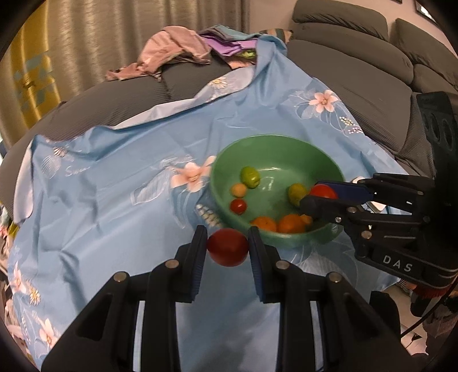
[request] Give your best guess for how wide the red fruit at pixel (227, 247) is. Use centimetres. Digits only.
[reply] 2.7
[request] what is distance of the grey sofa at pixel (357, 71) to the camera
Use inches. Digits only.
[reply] 19.1
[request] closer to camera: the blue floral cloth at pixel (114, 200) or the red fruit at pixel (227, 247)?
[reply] red fruit
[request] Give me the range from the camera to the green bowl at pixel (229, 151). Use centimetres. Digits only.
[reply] 29.0
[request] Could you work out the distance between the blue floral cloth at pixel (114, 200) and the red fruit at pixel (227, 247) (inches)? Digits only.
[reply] 11.2
